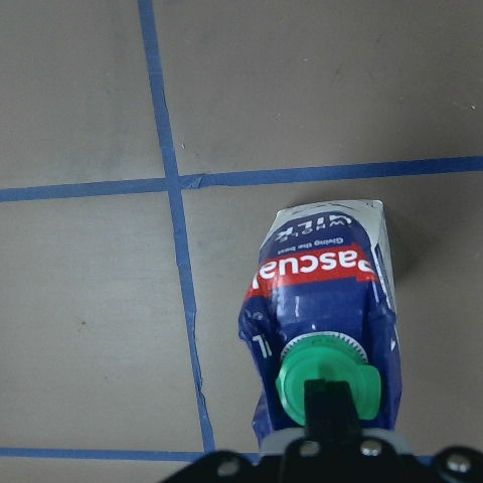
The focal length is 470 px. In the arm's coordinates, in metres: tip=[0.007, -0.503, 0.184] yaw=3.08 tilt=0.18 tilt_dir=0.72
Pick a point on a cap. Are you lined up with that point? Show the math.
Cap: pixel (326, 377)
Where the gripper would land: (342, 264)
Offset right in the picture ≈ 0.000 m
Offset up in the picture ≈ 0.015 m, ignoring height (the point only appears below the landing spot because of the viewpoint)
Picture right, in the arm's axes = (cos(yaw), sin(yaw)) = (cos(3.08), sin(3.08)) = (-0.998, 0.062)
Picture up, in the arm's axes = (-sin(yaw), cos(yaw)) = (-0.062, -0.998)
Move = offset right × picture right + offset up × picture up = 0.000 × (-0.998, 0.062) + 0.015 × (-0.062, -0.998) = (-0.001, -0.015) m
Target = tip + move = (0.007, -0.503) + (-0.001, -0.015) = (0.006, -0.518) m
Distance to move = √((-0.001)² + (-0.015)²) = 0.015 m
Lined up (within 0.02 m)? 0.015 < 0.02, so yes
